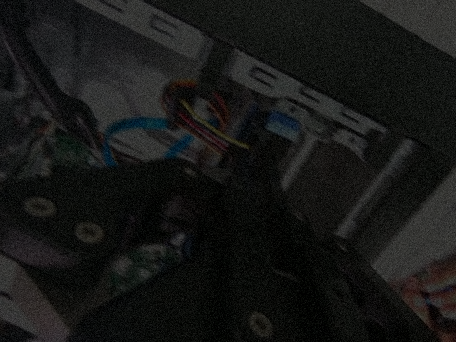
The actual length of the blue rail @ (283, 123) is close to 0.019 m.
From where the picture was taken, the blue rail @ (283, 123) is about 0.155 m away.
